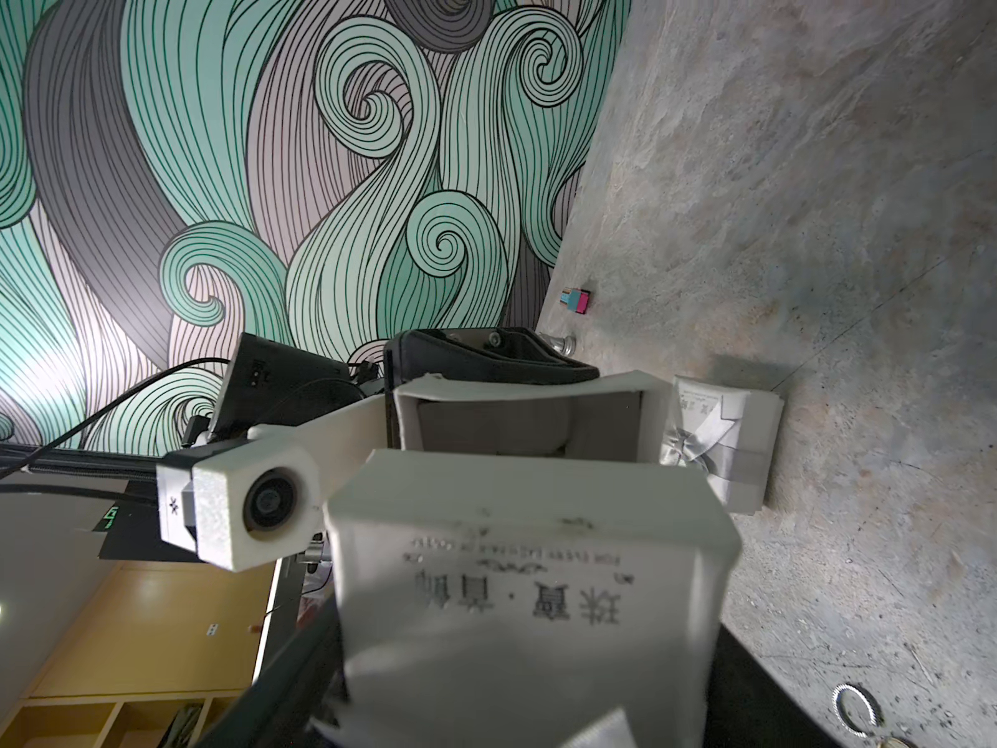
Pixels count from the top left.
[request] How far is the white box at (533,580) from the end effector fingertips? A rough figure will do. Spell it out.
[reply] Three centimetres.
